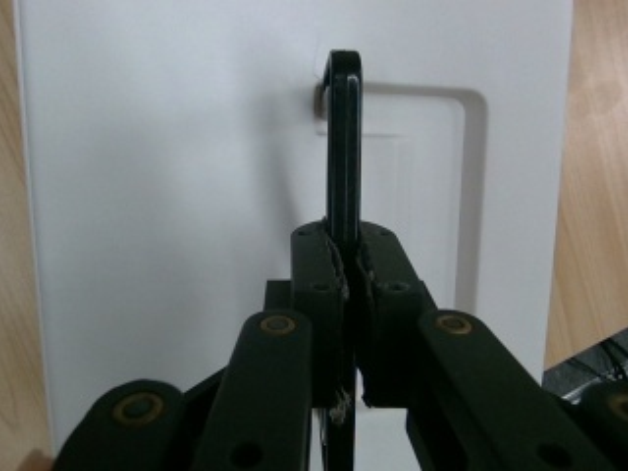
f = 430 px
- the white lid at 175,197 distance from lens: 19 centimeters
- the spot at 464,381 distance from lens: 6 centimeters
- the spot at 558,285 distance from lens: 25 centimeters
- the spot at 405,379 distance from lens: 8 centimeters
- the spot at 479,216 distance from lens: 23 centimeters
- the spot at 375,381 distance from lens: 8 centimeters
